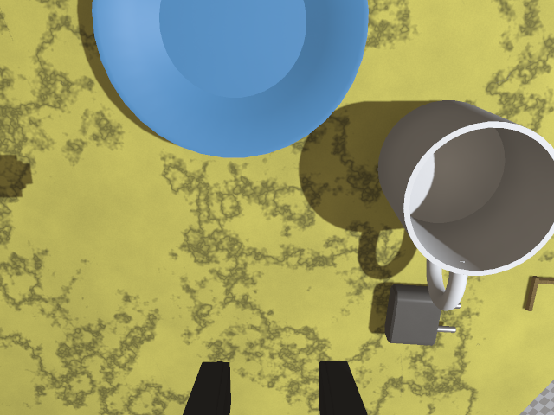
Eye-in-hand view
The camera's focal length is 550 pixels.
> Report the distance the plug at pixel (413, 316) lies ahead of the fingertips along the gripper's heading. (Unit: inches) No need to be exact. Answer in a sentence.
Measured along the approach axis, the fingertips are short of the plug at pixel (413, 316) by 8 in.
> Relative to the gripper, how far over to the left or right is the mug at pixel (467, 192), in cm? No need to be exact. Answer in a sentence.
The horizontal offset in the image from the tool tip to the mug at pixel (467, 192) is 13 cm right.
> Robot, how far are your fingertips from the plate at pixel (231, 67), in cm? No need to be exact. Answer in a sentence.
Measured from the fingertips, the plate at pixel (231, 67) is 24 cm away.
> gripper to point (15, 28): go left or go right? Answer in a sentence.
Measured against the claw, point (15, 28) lies left.
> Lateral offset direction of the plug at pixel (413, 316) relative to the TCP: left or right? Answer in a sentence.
To line up with the plug at pixel (413, 316), the gripper must shift right.
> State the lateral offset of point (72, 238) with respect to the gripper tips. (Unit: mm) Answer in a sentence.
The lateral move that lines the hand up with point (72, 238) is 137 mm left.
